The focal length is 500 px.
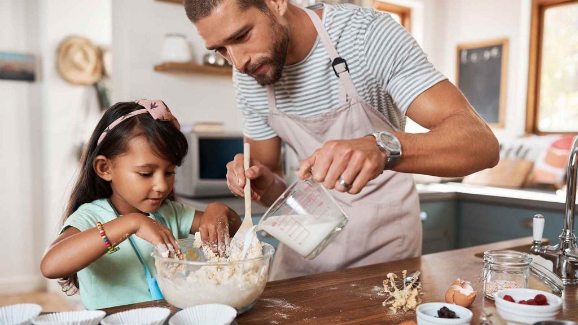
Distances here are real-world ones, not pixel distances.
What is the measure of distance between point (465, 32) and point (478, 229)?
1.65 m

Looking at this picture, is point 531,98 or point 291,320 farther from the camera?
point 531,98

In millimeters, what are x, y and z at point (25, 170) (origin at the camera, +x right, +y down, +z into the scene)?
(-1946, 58, 3711)

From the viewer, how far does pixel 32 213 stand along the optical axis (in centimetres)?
375

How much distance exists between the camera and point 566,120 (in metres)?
3.42

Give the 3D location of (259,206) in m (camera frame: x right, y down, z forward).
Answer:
(-0.14, 0.21, 2.36)

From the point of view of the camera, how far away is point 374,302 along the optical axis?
1.02 meters

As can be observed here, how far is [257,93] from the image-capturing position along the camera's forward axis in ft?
5.26

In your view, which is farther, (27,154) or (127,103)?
(27,154)

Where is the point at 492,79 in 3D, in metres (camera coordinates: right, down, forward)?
(1.49, -0.61, 3.67)

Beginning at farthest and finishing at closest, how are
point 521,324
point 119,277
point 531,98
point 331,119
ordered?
point 531,98 > point 331,119 > point 119,277 > point 521,324

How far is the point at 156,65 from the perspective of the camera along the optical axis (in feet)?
8.41

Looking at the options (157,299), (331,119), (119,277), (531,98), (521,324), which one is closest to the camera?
(521,324)

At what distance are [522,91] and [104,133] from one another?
309 cm

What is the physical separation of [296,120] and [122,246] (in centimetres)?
62

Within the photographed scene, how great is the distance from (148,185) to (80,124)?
9.17ft

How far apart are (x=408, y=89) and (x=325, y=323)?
62 centimetres

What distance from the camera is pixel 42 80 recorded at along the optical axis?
3697mm

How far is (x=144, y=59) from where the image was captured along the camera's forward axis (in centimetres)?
254

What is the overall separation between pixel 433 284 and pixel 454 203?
2.06 meters

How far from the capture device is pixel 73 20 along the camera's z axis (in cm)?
365

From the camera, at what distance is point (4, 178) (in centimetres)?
362

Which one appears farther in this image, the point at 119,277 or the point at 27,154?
the point at 27,154
